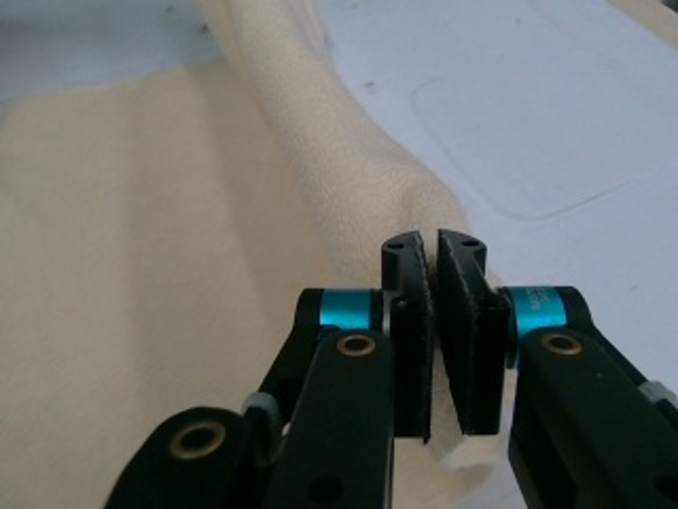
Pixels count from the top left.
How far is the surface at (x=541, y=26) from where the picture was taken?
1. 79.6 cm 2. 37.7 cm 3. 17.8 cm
2. 37.7 cm

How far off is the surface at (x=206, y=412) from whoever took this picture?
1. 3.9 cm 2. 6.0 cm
2. 6.0 cm

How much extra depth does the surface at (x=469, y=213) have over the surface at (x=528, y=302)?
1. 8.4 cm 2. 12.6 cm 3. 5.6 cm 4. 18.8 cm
4. 18.8 cm

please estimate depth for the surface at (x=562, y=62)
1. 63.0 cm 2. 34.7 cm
2. 34.7 cm

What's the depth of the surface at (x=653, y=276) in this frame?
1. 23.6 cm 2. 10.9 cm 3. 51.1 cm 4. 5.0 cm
1. 23.6 cm

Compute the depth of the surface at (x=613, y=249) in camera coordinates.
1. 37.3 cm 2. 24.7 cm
2. 24.7 cm

